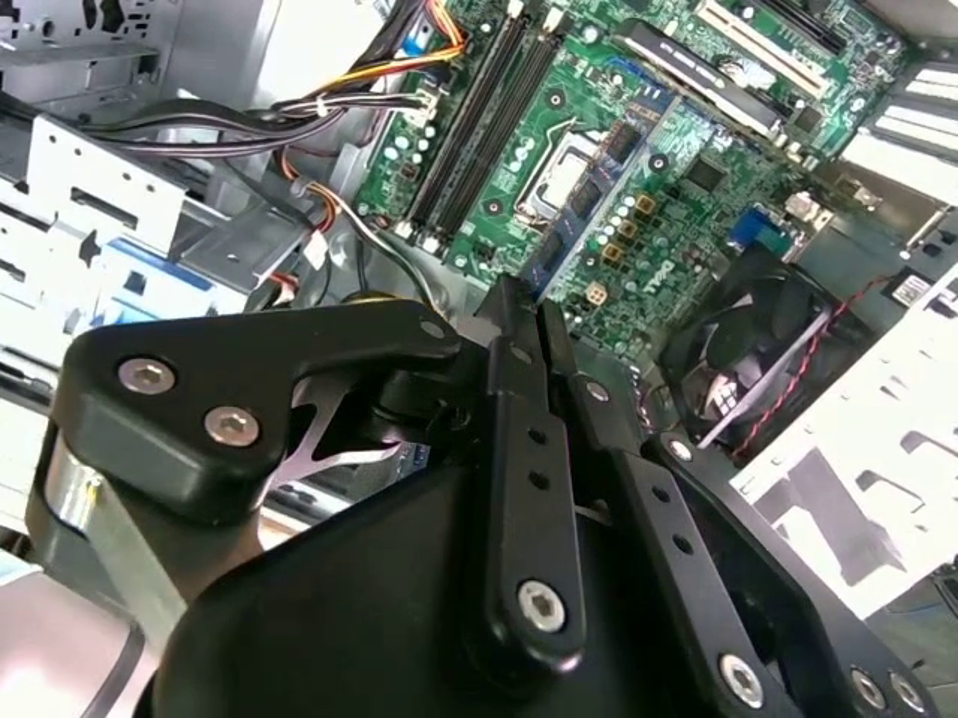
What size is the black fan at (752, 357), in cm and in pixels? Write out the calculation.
True span ≈ 9.5 cm
Edge pixels: (689, 430), (816, 285)
Span in pixels = √((816 - 689)² + (430 - 285)²) = 193 px
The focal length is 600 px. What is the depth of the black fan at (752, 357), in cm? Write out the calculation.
Distance = focal length × true span / span in pixels = 600 × 9.5 / 193 = 29.5 cm
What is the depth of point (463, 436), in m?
0.105
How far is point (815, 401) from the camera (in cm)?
26.6
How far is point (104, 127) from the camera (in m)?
0.257
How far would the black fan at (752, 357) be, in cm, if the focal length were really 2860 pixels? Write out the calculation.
Distance = focal length × true span / span in pixels = 2860 × 9.5 / 193 = 140.8 cm
